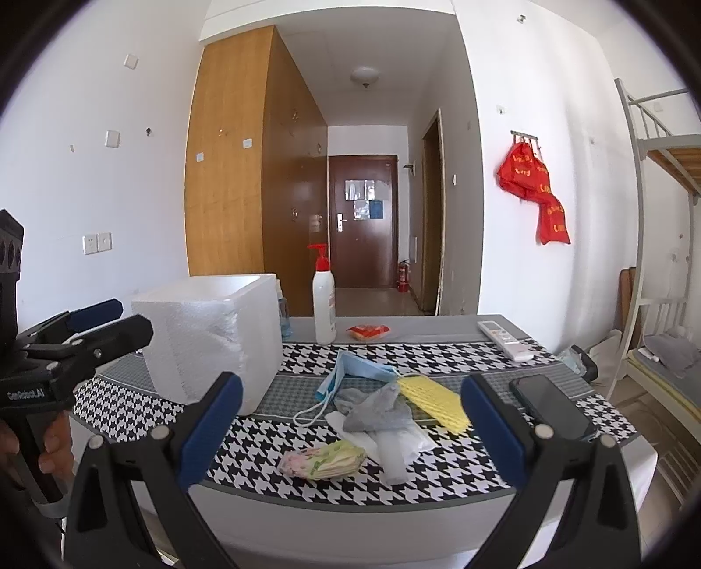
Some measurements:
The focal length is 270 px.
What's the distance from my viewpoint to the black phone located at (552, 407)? 27 centimetres.
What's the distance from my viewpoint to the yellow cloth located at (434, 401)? 31 centimetres.
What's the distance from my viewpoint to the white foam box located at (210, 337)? 28 centimetres.
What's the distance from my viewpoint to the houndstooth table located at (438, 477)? 22 centimetres.
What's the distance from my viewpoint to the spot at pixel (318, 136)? 292 centimetres.
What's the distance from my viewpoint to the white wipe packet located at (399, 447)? 25 centimetres.
